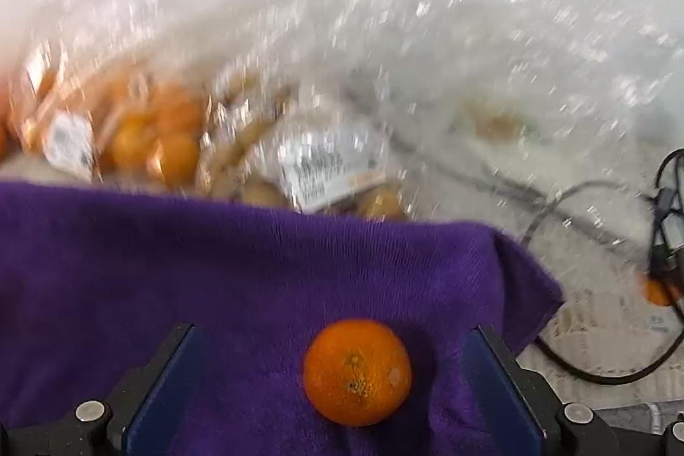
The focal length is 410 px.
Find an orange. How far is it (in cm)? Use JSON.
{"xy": [357, 365], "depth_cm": 13.5}
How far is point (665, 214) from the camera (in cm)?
20.8
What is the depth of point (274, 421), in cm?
14.8
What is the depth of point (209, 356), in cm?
16.5
